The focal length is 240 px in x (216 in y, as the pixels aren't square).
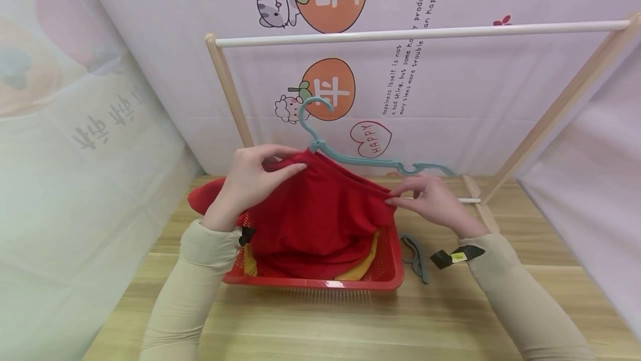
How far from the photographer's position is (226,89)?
42.9 cm

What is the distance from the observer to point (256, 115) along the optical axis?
614 millimetres

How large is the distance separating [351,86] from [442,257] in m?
0.42

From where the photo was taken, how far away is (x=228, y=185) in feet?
1.07

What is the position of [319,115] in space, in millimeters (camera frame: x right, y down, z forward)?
(14, -182, 601)

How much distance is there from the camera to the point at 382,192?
0.44m

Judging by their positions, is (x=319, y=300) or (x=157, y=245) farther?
(x=157, y=245)

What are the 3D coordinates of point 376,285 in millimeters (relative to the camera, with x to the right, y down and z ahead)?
(117, 221, 447)

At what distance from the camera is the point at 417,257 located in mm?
549

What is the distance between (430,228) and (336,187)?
1.283 feet

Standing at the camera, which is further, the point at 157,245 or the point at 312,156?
the point at 157,245

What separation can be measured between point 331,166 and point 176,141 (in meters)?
0.53

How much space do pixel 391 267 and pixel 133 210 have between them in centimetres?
58.1

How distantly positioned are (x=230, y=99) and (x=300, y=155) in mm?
207

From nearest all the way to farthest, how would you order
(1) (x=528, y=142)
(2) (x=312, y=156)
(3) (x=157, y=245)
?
1. (2) (x=312, y=156)
2. (1) (x=528, y=142)
3. (3) (x=157, y=245)

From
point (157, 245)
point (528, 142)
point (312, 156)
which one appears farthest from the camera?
point (157, 245)

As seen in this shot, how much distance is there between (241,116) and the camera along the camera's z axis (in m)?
0.49

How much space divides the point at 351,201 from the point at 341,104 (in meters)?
0.29

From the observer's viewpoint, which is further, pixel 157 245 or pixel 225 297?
pixel 157 245

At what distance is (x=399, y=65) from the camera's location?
497 millimetres

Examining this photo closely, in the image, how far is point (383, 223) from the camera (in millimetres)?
461

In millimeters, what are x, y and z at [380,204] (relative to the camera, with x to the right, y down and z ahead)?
(122, 51, 440)

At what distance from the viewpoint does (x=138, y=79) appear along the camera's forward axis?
55.3 centimetres
